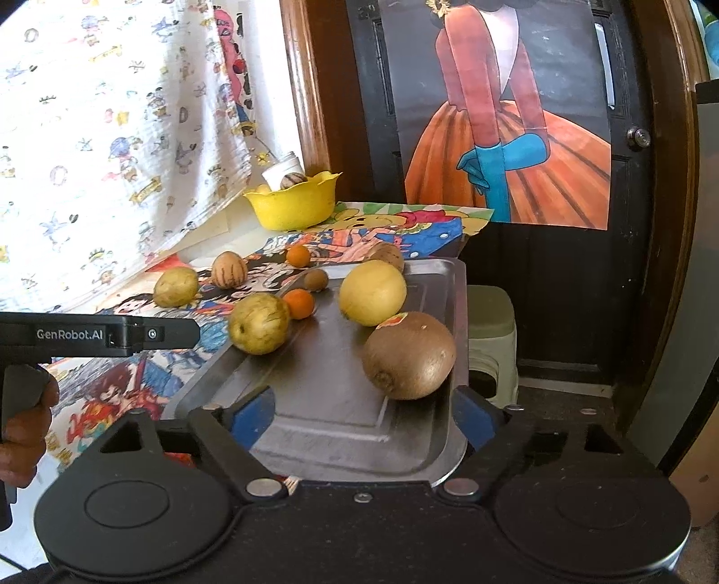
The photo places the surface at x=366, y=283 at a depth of 0.28 m.
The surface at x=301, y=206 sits 0.63 m from the camera.
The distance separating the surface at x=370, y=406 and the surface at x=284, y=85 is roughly 0.81 m.
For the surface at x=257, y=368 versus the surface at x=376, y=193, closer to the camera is the surface at x=257, y=368.
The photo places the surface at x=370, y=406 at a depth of 0.21 m.
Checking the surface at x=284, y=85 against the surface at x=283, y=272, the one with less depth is the surface at x=283, y=272.
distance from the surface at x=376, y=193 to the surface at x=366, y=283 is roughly 0.78 m
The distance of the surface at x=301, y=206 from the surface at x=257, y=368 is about 0.44 m.
